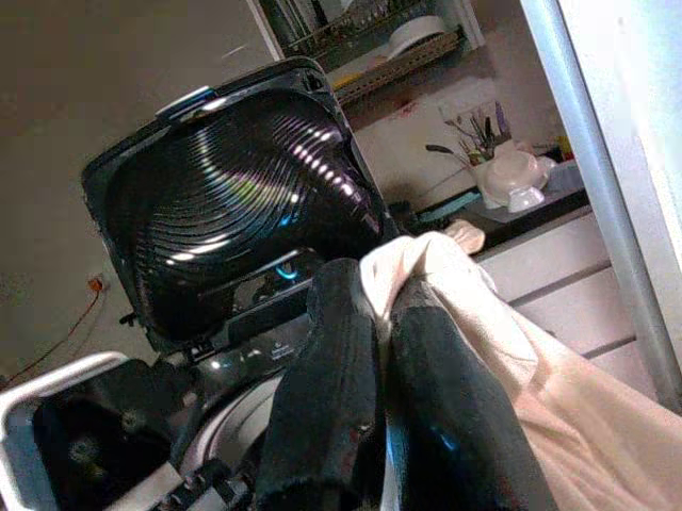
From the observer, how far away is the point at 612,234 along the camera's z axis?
0.978 ft

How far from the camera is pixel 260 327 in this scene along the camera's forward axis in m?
0.758

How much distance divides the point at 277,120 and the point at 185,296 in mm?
327

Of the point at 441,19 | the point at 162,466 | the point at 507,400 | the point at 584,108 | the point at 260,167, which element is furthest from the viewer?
the point at 441,19

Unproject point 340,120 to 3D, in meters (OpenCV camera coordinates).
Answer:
(0.000, -0.216, 0.712)

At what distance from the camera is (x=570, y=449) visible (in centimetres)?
9.6

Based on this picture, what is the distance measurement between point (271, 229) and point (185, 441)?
52.3cm

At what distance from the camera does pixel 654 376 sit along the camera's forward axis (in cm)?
31.1

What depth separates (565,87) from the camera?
26.8cm

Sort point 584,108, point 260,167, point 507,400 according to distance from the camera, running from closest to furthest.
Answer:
point 507,400 → point 584,108 → point 260,167

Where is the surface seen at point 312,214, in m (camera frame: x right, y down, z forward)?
(-0.044, -0.059, 0.690)

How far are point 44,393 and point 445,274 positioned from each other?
5.02 inches

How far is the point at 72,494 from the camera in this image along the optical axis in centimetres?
13.5

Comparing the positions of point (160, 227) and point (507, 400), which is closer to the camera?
point (507, 400)

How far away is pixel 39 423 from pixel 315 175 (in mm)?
580

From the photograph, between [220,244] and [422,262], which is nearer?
[422,262]

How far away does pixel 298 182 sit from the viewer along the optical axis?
2.220ft

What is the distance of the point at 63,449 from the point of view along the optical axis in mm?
131

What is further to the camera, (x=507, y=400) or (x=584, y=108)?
(x=584, y=108)

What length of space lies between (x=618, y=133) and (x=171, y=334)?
0.721m

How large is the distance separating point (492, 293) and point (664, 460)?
0.171 feet

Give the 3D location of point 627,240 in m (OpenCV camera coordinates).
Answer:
(0.194, -0.008, 0.289)

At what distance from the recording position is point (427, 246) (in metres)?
0.095
